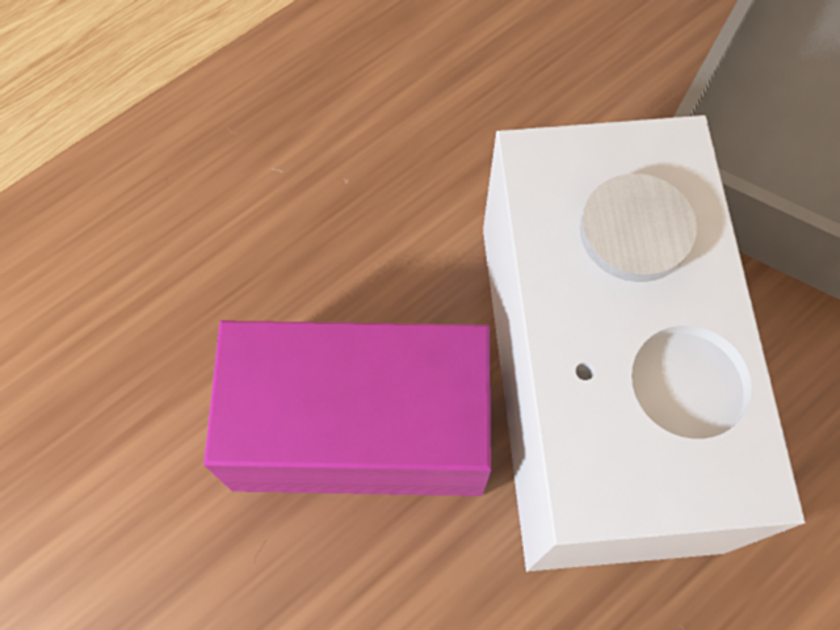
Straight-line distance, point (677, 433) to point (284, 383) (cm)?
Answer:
12.9 cm
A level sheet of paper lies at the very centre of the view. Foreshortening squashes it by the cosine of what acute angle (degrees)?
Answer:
22°
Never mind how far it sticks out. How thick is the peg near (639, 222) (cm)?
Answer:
3.7 cm
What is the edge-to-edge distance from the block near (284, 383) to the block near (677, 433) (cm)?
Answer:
0.8 cm
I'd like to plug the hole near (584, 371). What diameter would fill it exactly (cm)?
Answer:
0.6 cm
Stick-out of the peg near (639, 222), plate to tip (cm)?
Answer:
0.6 cm
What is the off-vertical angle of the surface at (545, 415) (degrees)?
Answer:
89°
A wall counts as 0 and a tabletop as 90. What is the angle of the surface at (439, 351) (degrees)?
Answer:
90°
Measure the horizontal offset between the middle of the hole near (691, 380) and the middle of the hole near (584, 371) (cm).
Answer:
3.3 cm
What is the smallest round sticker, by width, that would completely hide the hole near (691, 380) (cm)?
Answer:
3.7 cm
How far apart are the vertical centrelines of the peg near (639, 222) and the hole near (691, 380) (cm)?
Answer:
5.3 cm
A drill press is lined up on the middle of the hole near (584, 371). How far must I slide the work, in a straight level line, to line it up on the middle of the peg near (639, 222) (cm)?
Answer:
5.2 cm
